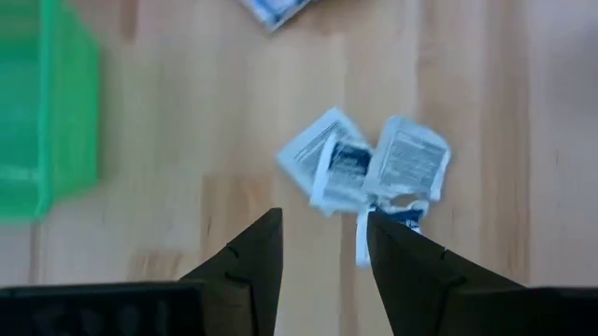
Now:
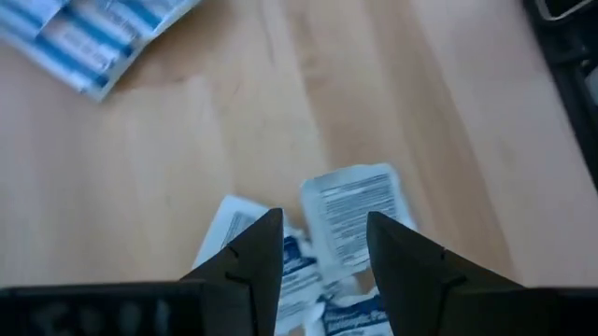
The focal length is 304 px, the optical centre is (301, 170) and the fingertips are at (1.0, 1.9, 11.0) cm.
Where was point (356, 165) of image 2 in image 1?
[428, 129]
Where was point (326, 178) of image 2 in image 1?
[406, 124]
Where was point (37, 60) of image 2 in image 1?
out of view
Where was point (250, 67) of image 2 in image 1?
[381, 37]
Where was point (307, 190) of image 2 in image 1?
[391, 123]
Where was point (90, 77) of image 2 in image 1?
[271, 13]
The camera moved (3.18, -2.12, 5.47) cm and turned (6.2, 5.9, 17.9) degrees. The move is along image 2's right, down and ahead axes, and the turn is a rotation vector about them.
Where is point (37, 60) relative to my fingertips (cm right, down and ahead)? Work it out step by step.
In image 1: out of view, so can't triangulate
Estimated depth ~ 13.3 cm
Right of the camera ~ -11.7 cm
Down from the camera ~ -4.9 cm
Offset = (right, down, depth) - fingertips = (-11.7, -4.9, 13.3) - (1.0, 1.9, 11.0) = (-12.7, -6.8, 2.3) cm
If I closed now, would that point be between the fingertips? no
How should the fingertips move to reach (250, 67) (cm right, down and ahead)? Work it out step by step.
In image 1: (381, 37)
Lens distortion: small
With the camera's turn undone = (381, 37) rotated by (-6.2, -5.9, -17.9) degrees = (309, 64)
Disparity in x = 309 - 250 = 59 px
Pixels from centre = 309 - 301 = 8 px
Depth = (focal length * move right - pixels from centre * move ahead) / disparity = (304 * 3.18 - 8 * 5.47) / 59 = (966.72 - 43.76) / 59 = 922.96 / 59 = 15.6 cm
Right of the camera = (x - centre x) * depth / focal length = (250 - 301) * 15.6 / 304 = -2.6 cm
Down from the camera = (y - centre y) * depth / focal length = (67 - 170) * 15.6 / 304 = -5.3 cm
Offset = (right, down, depth) - fingertips = (-2.6, -5.3, 15.6) - (1.0, 1.9, 11.0) = (-3.6, -7.2, 4.6) cm
If I closed now, would that point be between the fingertips? no
